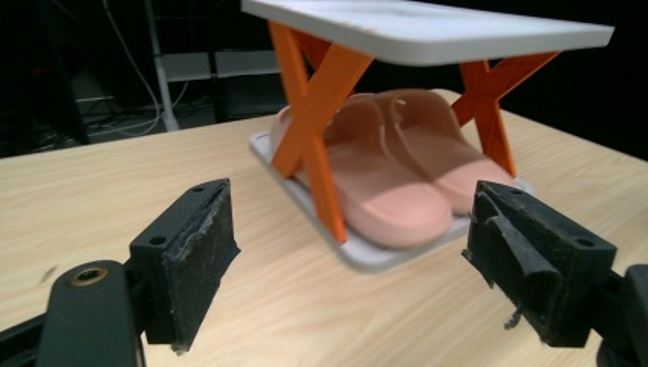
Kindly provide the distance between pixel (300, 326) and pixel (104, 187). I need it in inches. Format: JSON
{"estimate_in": 10.2}
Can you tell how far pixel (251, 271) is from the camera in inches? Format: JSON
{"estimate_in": 10.2}
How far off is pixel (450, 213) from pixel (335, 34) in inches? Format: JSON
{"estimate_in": 6.7}
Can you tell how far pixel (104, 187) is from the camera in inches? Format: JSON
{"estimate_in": 13.5}
